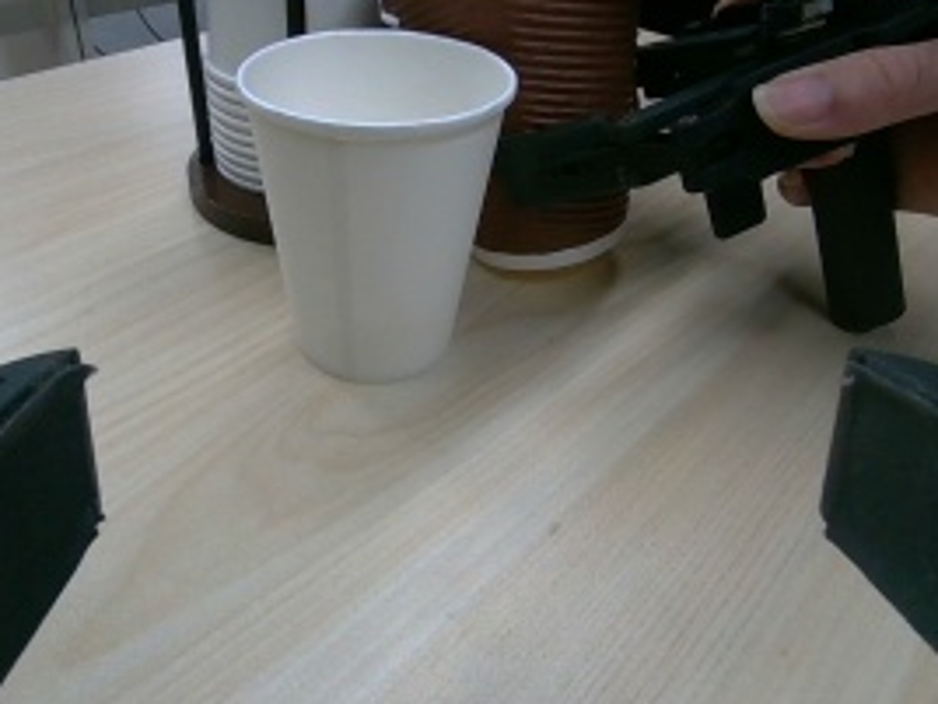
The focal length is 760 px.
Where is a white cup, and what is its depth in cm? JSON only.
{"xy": [379, 197], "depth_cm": 20.4}
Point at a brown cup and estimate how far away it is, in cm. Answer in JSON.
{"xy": [544, 92], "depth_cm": 24.9}
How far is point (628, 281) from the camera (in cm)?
29.2
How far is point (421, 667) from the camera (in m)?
0.17
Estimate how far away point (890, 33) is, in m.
0.20
